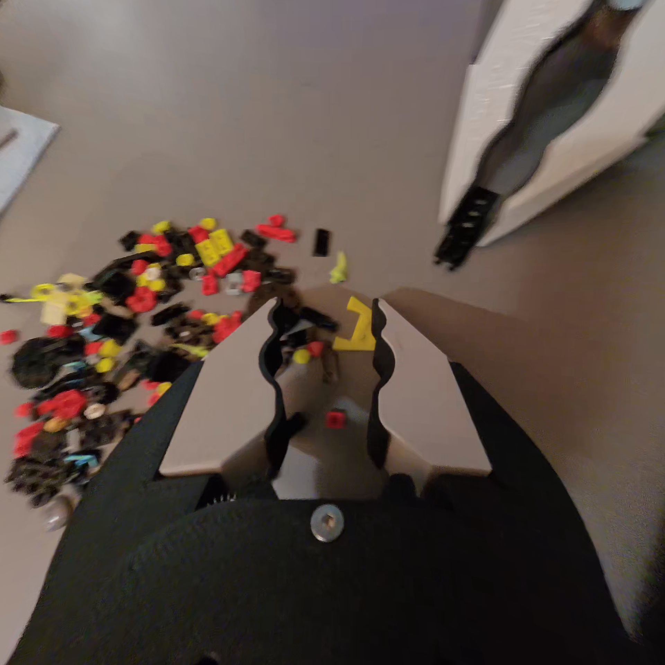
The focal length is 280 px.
> For this image, is the camera closer to the spot at pixel [165, 9] or not, when compared with the spot at pixel [516, 446]?
no
> For this image, is the camera closer to the spot at pixel [182, 36] or not, when compared with the spot at pixel [572, 162]?
no
> For this image, is the camera closer to the spot at pixel [144, 466] or not, when compared with the spot at pixel [192, 39]?
yes
> Depth of the spot at pixel [266, 116] from the viewer? I need it in centimetres. Just the number.
19.0
> distance from the spot at pixel [192, 39] to the spot at pixel [516, 446]? I need it in centimetres. Just the number.
32.9
> Distance between the spot at pixel [572, 162] and the spot at pixel [165, 9] please
I need it in centimetres. Just the number.
32.1
